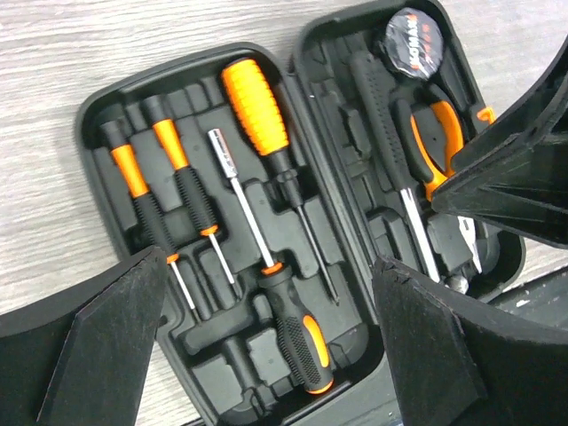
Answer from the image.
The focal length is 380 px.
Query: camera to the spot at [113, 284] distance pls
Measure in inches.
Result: 4.0
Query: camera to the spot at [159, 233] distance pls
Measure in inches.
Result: 9.4
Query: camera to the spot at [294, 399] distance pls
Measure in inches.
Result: 10.8
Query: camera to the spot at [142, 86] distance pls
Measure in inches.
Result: 9.2
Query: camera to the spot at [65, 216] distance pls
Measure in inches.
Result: 9.6
